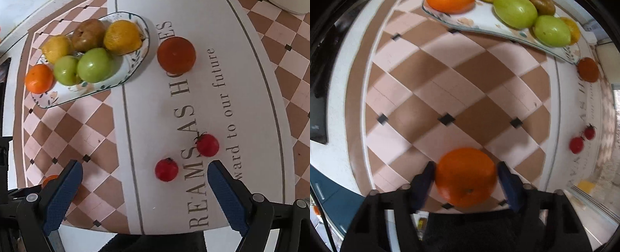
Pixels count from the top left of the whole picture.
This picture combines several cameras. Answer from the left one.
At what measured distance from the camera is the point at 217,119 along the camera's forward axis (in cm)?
23.4

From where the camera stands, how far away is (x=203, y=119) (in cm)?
23.9

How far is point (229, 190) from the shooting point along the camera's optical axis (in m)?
0.083

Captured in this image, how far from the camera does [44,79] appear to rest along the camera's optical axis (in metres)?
0.273

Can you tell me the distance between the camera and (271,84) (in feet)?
0.709

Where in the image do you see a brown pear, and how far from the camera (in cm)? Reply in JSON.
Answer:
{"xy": [88, 31], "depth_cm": 23.3}

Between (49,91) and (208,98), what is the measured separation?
1.020ft

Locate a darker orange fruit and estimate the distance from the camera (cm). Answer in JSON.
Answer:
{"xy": [175, 54], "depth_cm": 20.8}

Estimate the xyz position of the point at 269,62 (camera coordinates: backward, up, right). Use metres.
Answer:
(-0.219, 0.098, 0.188)

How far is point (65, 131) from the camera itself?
0.972 feet

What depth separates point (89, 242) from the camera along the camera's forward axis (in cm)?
106.2

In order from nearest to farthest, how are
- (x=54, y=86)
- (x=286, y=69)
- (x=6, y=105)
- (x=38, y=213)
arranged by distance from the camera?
(x=38, y=213), (x=286, y=69), (x=54, y=86), (x=6, y=105)

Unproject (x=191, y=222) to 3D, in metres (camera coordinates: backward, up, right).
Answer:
(-0.224, -0.144, 0.056)

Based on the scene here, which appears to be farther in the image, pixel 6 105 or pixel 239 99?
pixel 6 105

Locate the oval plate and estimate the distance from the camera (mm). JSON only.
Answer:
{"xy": [137, 57], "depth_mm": 258}

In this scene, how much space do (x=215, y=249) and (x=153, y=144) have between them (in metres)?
1.035

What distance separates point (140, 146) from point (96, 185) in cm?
10.6

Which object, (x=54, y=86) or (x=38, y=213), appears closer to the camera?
(x=38, y=213)

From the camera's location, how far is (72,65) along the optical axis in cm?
24.9

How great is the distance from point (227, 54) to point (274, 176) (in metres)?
0.201
